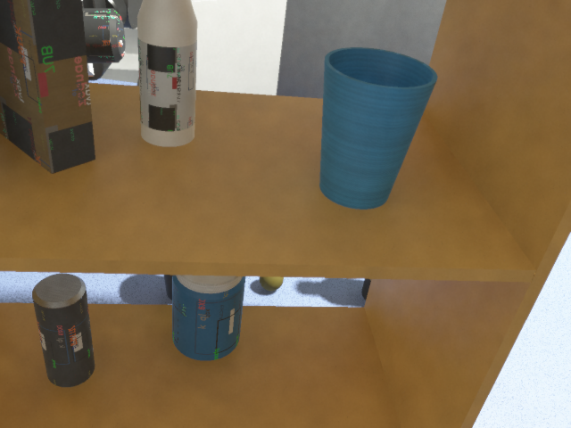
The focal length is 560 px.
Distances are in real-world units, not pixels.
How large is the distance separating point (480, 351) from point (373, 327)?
297 mm

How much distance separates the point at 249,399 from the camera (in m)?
0.658

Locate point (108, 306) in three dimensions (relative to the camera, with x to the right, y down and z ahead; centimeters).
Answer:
(-24.0, 12.5, 75.5)

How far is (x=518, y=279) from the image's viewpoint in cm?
40.5

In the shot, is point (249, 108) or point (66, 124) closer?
point (66, 124)

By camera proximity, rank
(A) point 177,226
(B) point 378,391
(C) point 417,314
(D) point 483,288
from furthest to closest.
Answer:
(B) point 378,391 → (C) point 417,314 → (D) point 483,288 → (A) point 177,226

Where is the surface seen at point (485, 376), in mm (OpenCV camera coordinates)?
(167, 136, 466)

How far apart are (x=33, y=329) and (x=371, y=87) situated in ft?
1.821

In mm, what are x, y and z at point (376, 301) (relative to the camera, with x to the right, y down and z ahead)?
(124, 119, 756)

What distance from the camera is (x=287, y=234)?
402 mm

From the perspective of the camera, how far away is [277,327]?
759 millimetres

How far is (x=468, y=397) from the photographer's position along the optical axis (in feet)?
1.618

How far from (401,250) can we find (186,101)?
218mm

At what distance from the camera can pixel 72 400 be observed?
63.0cm

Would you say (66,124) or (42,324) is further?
(42,324)

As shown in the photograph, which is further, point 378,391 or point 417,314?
point 378,391

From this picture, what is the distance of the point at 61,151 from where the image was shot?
0.427 m

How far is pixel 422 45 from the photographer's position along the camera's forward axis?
8.976ft

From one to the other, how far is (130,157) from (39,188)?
0.261 feet

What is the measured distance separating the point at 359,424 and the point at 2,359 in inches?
16.89

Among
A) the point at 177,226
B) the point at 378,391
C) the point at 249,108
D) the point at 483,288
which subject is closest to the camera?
the point at 177,226

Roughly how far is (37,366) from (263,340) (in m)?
0.276

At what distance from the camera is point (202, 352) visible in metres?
0.682
